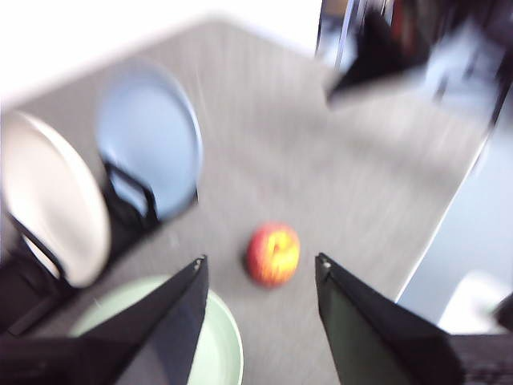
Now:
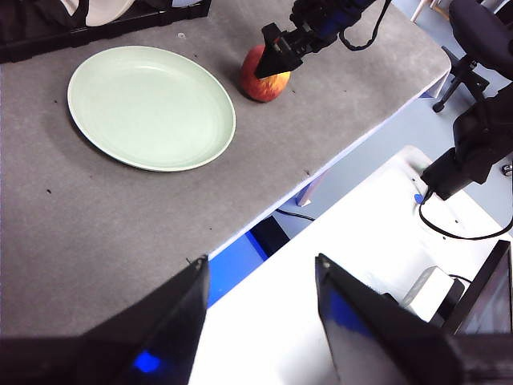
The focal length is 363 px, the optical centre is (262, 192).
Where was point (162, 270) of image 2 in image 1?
out of view
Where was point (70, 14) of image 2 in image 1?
[57, 277]
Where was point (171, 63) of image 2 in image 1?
hidden
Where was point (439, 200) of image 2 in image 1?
out of view
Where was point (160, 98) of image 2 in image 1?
hidden
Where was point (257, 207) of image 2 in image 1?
out of view
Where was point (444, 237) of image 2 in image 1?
out of view
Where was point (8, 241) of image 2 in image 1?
out of view
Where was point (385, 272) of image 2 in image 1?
out of view
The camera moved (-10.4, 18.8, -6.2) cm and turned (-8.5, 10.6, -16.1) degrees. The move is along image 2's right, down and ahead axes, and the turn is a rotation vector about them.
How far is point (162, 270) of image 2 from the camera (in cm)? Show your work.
In image 1: out of view, so can't triangulate
Depth ≈ 37.5 cm
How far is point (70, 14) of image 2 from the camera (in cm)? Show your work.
In image 1: (57, 277)
Lens distortion: small
Without the rotation = (57, 277) rotated by (8.5, -10.6, 16.1) degrees = (-50, 153)
Shift in y = 153 − 14 = 139 px
Pixels from centre = 153 − 192 = -39 px
Depth = (focal length × move down − pixels from centre × move ahead) / shift = (363 × 18.8 − (-39) × (-6.2)) / 139 = (6824.4 − 241.8) / 139 = 6582.6 / 139 = 47.4 cm
